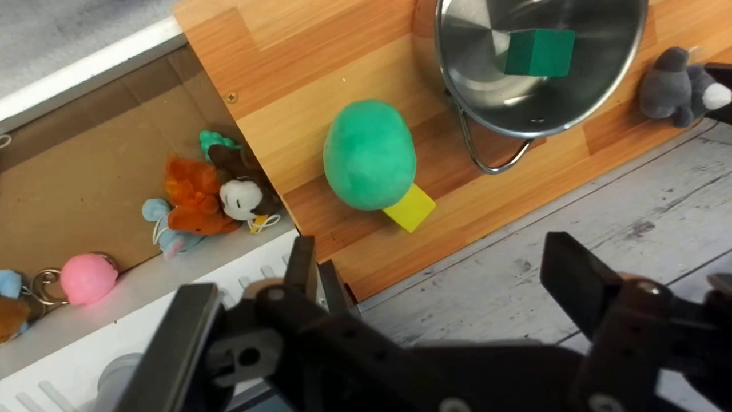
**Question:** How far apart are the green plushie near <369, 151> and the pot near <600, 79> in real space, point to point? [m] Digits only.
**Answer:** 0.148

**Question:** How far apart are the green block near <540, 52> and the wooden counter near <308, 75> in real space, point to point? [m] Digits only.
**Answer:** 0.146

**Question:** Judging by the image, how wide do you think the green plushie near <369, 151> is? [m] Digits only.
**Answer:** 0.057

